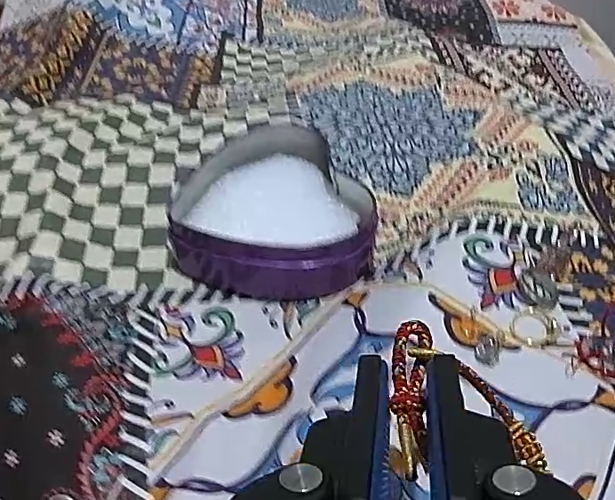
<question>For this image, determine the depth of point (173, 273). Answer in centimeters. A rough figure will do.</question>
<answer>27 cm.</answer>
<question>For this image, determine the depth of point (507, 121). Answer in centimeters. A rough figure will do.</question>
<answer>34 cm.</answer>
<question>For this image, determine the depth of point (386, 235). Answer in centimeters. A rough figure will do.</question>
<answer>29 cm.</answer>
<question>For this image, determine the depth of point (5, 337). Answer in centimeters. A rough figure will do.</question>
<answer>23 cm.</answer>
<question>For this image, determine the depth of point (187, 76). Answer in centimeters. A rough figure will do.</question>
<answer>46 cm.</answer>
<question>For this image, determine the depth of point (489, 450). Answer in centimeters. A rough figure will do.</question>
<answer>9 cm.</answer>
